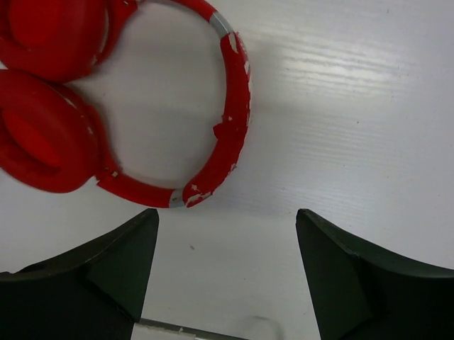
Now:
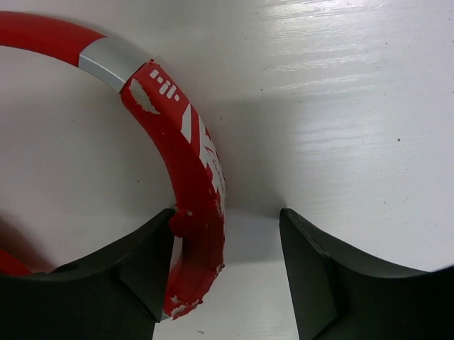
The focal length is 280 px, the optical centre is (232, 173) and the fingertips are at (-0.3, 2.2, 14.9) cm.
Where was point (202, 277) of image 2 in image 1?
[220, 170]
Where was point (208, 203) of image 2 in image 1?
[243, 114]
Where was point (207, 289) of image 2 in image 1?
[219, 183]
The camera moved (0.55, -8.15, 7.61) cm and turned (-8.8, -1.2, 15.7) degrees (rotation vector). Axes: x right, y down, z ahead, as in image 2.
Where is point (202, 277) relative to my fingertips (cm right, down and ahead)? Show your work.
In image 1: (220, 170)
Lens distortion: small
Corrected for the turn = (220, 170) rotated by (8.8, 1.2, -15.7) degrees = (219, 130)
Shift in y = 130 - 277 = -147 px
Pixels from centre = 130 - 173 = -43 px
Depth = (focal length · move down - pixels from centre · move ahead) / shift = (280 · (-8.15) - (-43) · 7.61) / (-147) = (-2282 - (-327.23)) / (-147) = -1954.77 / (-147) = 13.3 cm
Right of the camera = (x - centre x) · depth / focal length = (202 - 232) · 13.3 / 280 = -1.4 cm
Down from the camera = (y - centre y) · depth / focal length = (277 - 173) · 13.3 / 280 = 4.9 cm
From the fingertips = (right, down, depth) - fingertips = (-1.4, 4.9, 13.3) - (-0.3, 2.2, 14.9) = (-1.1, 2.7, -1.6) cm
Between the fingers? maybe
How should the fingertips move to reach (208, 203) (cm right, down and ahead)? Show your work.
In image 1: (243, 114)
Lens distortion: small
Corrected for the turn = (243, 114) rotated by (8.8, 1.2, -15.7) degrees = (226, 66)
Shift in y = 66 - 203 = -137 px
Pixels from centre = 66 - 173 = -107 px
Depth = (focal length · move down - pixels from centre · move ahead) / shift = (280 · (-8.15) - (-107) · 7.61) / (-137) = (-2282 - (-814.27)) / (-137) = -1467.73 / (-137) = 10.7 cm
Right of the camera = (x - centre x) · depth / focal length = (208 - 232) · 10.7 / 280 = -0.9 cm
Down from the camera = (y - centre y) · depth / focal length = (203 - 173) · 10.7 / 280 = 1.1 cm
From the fingertips = (right, down, depth) - fingertips = (-0.9, 1.1, 10.7) - (-0.3, 2.2, 14.9) = (-0.6, -1.1, -4.2) cm
Between the fingers? no
